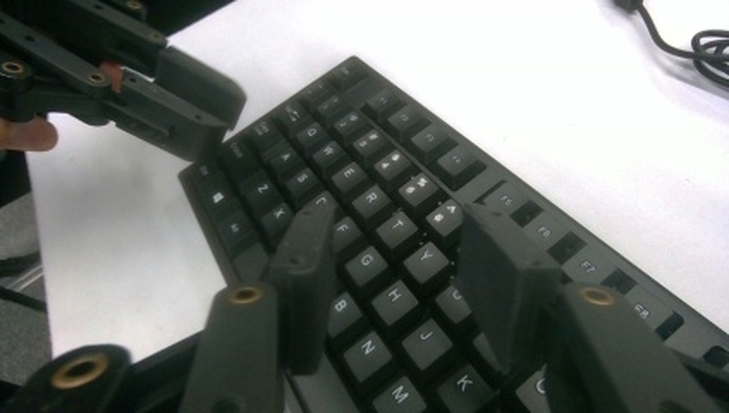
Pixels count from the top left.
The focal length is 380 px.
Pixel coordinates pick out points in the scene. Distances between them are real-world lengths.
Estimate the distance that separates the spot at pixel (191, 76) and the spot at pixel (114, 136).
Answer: 13.7 cm
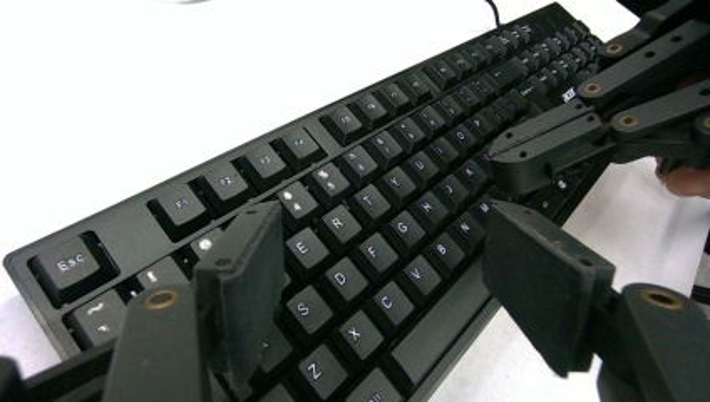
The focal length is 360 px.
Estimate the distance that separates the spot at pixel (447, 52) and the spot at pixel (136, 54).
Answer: 18.5 cm
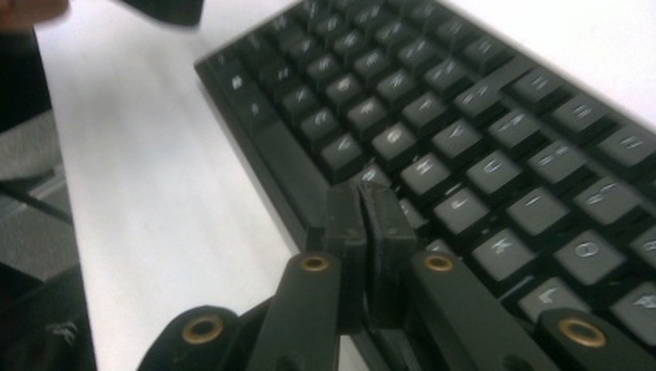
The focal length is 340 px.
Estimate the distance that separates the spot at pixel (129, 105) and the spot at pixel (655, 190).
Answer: 25.7 cm
